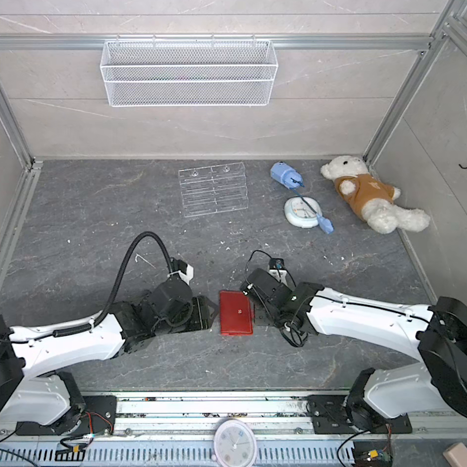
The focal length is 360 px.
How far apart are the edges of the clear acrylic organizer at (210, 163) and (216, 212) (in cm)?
14.9
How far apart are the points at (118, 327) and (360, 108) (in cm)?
96.5
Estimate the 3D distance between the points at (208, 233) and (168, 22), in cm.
57.9
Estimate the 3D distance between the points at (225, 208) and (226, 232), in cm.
8.3
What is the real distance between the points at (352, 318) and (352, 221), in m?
0.589
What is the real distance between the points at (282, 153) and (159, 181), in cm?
44.9
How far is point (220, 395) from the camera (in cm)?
78.4
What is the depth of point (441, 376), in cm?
44.2
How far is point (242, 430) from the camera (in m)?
0.711
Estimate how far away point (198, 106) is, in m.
1.109
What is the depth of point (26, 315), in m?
0.890
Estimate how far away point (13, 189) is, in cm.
121.6
